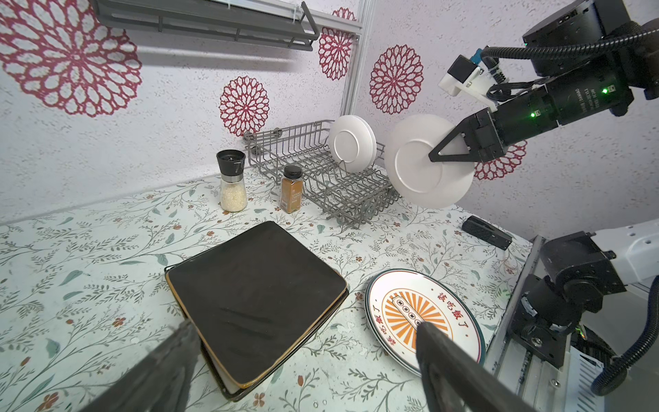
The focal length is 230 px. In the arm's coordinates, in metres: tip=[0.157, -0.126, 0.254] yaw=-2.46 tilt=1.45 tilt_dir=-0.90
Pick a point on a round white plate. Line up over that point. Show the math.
Round white plate: pixel (433, 185)
Where the gripper would land: below the picture
Offset right in the picture ≈ 0.247 m
Offset up in the picture ≈ 0.324 m
Picture right, in the arm's axes = (cos(yaw), sin(yaw)) = (cos(-2.46), sin(-2.46)) = (-0.777, -0.630)
Picture up, in the arm's axes = (-sin(yaw), cos(yaw)) = (0.630, -0.777)
Move = offset right · picture right + offset up · picture up = 0.247 · (-0.777, -0.630) + 0.324 · (0.630, -0.777) = (0.012, -0.407) m
Goal = tip + move = (0.157, -0.126) + (0.012, -0.407) = (0.169, -0.533) m
Length of the move = √(0.012² + (-0.407)²) = 0.407 m
Lined up before the move (within 0.02 m)? 0.407 ≥ 0.02, so no
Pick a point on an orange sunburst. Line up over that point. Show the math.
Orange sunburst: pixel (410, 309)
Where the gripper would land: below the picture
Offset right in the picture ≈ 0.204 m
Offset up in the picture ≈ 0.181 m
Picture right, in the arm's axes = (cos(yaw), sin(yaw)) = (cos(-2.46), sin(-2.46)) = (-0.777, -0.630)
Picture up, in the arm's axes = (-sin(yaw), cos(yaw)) = (0.630, -0.777)
Move = offset right · picture right + offset up · picture up = 0.204 · (-0.777, -0.630) + 0.181 · (0.630, -0.777) = (-0.044, -0.269) m
Goal = tip + move = (0.157, -0.126) + (-0.044, -0.269) = (0.113, -0.395) m
Length of the move = √((-0.044)² + (-0.269)²) = 0.273 m
Lined up before the move (within 0.02 m)? 0.273 ≥ 0.02, so no
